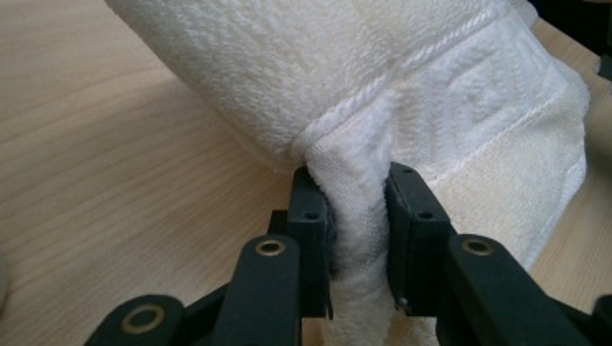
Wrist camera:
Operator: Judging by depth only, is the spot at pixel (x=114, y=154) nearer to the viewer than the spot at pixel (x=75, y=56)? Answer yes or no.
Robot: Yes.
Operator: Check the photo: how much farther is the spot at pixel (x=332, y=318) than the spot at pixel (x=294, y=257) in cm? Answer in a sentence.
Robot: It's 2.2 cm deeper.
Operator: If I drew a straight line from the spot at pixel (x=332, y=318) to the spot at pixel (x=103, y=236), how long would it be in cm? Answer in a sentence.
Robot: That's roughly 10.3 cm.
